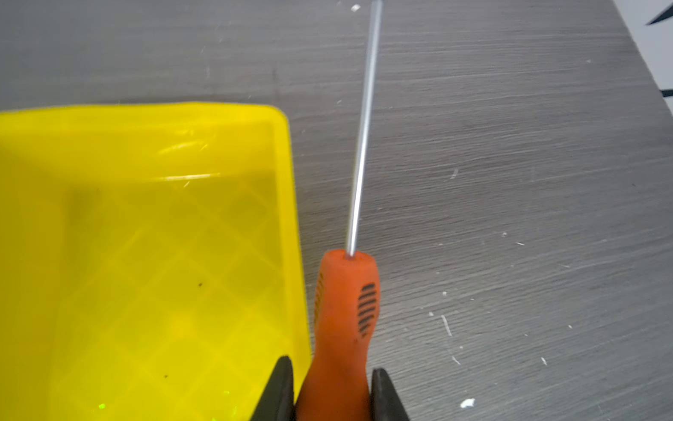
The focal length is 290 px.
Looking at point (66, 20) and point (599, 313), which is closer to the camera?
point (599, 313)

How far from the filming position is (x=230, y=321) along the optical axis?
0.213m

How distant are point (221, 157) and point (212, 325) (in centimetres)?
11.5

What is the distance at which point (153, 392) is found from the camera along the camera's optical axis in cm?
19.6

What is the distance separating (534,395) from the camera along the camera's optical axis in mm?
225

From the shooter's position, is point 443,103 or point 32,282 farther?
point 443,103

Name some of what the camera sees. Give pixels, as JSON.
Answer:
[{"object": "small screwdriver", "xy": [344, 336]}]

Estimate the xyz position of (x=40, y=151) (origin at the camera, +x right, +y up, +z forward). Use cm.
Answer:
(-17.8, 3.4, 18.2)

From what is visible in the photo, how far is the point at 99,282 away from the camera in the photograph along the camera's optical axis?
0.210 m

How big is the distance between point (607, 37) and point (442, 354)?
1.431 ft

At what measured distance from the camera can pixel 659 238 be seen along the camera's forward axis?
0.280 m

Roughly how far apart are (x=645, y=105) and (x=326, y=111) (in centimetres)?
39.3

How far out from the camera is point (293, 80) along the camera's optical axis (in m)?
0.282

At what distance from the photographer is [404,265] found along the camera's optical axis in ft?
0.793

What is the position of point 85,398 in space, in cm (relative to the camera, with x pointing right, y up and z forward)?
(-16.2, -11.4, 19.2)

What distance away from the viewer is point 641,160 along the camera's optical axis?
30.9 centimetres

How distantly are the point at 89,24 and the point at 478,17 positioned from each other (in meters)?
0.403

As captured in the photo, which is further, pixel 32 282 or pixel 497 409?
pixel 497 409
